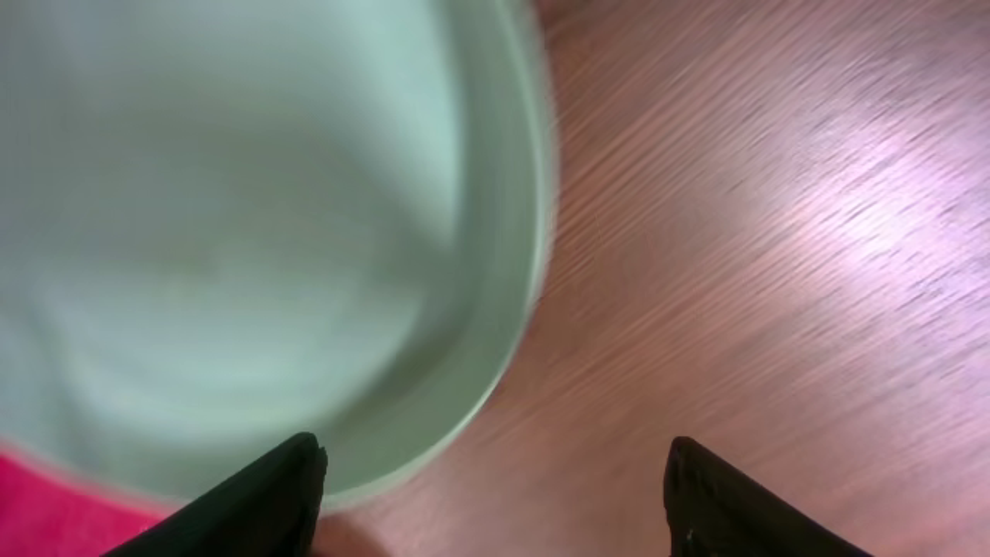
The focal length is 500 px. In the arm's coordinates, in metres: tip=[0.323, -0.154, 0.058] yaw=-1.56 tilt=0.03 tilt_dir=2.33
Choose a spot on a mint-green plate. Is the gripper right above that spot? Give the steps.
Mint-green plate: pixel (280, 172)
Spot straight below the gripper: (495, 321)
Error right in the picture ≈ -0.055 m
Error up in the picture ≈ 0.042 m
Picture right, in the arm's axes = (cos(yaw), sin(yaw)) = (cos(-1.56), sin(-1.56)) = (0.011, -1.000)
Picture up, in the arm's axes = (-sin(yaw), cos(yaw)) = (1.000, 0.011)
Move = error right * picture right + error up * picture up = -0.055 * (0.011, -1.000) + 0.042 * (1.000, 0.011) = (0.041, 0.055) m
Target = tip + move = (0.323, -0.154) + (0.041, 0.055) = (0.364, -0.099) m
Length of the move = sqrt(0.041^2 + 0.055^2) = 0.069 m
Lined up (within 0.02 m)? 0.069 >= 0.02, so no
